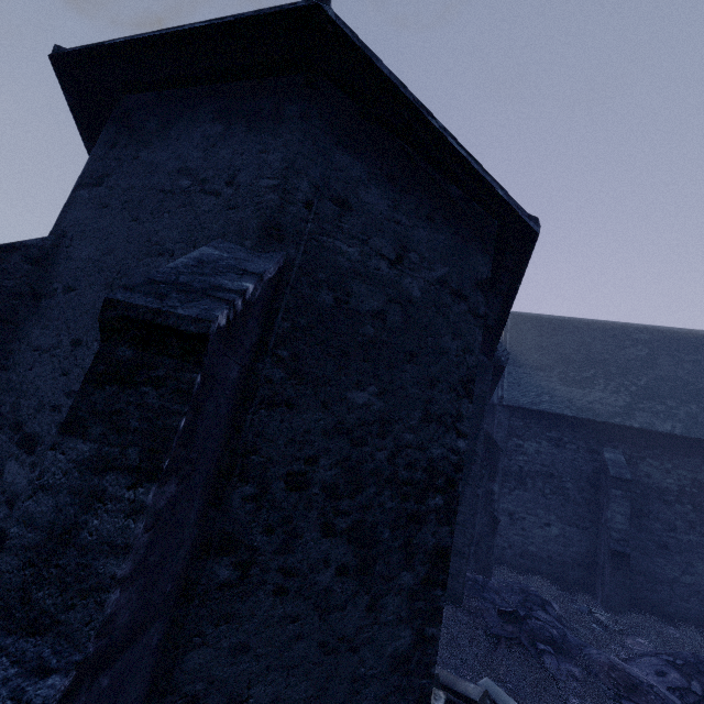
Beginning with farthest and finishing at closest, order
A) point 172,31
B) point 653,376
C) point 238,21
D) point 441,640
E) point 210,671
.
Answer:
1. point 653,376
2. point 441,640
3. point 172,31
4. point 238,21
5. point 210,671

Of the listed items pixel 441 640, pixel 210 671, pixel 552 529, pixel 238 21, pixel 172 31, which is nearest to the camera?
pixel 210 671

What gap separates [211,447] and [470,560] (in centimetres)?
1330

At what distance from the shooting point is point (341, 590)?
3428 millimetres

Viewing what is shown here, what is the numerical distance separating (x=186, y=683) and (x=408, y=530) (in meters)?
2.34

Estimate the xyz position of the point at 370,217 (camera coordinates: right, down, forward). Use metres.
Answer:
(0.21, -1.56, 4.09)

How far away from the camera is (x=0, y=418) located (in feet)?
11.4

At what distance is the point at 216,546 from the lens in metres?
2.86

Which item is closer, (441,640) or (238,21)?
(238,21)

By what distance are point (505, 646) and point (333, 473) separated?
7.44m

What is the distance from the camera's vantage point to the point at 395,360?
4.08 meters

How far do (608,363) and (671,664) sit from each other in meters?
12.4

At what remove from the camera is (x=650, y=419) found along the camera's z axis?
1444 centimetres

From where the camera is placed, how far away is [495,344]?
937 cm

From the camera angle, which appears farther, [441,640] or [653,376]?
[653,376]

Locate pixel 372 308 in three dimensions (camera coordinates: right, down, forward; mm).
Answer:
(230, -490, 3973)

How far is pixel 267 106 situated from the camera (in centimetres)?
392

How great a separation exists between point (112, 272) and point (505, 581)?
13.8m

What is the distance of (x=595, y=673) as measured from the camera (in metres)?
7.18

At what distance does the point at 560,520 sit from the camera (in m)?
14.2

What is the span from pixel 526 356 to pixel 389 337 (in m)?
16.5

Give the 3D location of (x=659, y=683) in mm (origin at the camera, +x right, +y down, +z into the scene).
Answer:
(6773, 7306, 7754)

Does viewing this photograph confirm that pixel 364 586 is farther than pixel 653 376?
No
